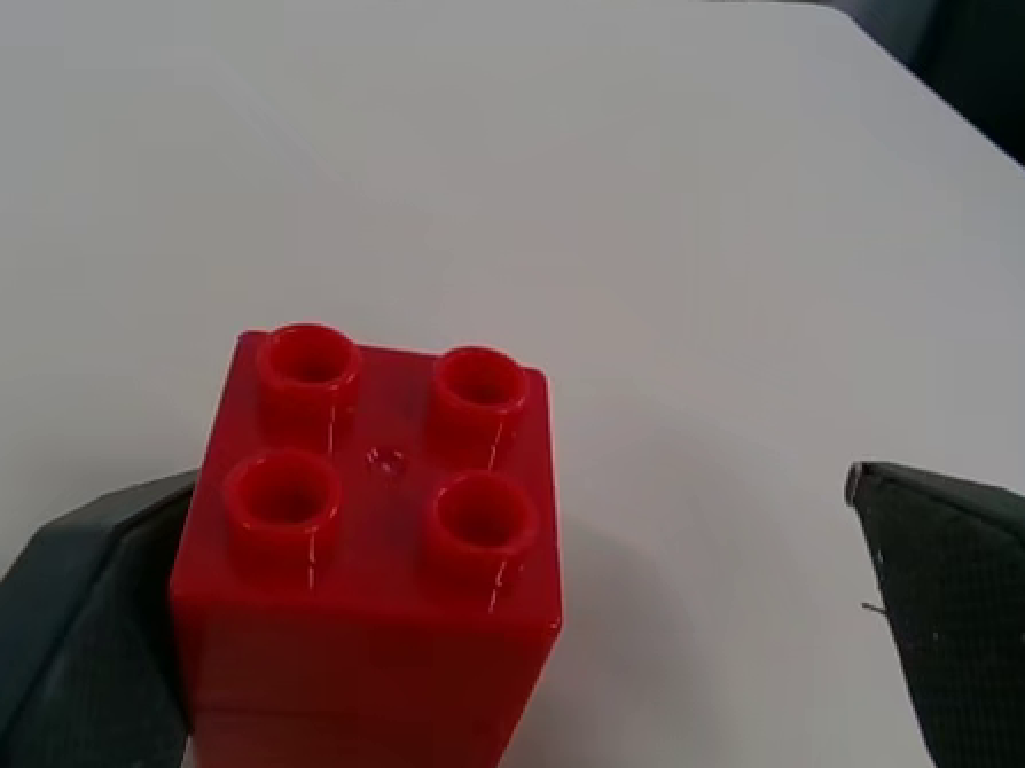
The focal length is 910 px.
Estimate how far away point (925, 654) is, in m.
0.09
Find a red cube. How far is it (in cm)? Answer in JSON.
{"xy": [363, 592], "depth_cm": 7.2}
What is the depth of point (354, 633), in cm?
7.3
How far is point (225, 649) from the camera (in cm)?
7.5
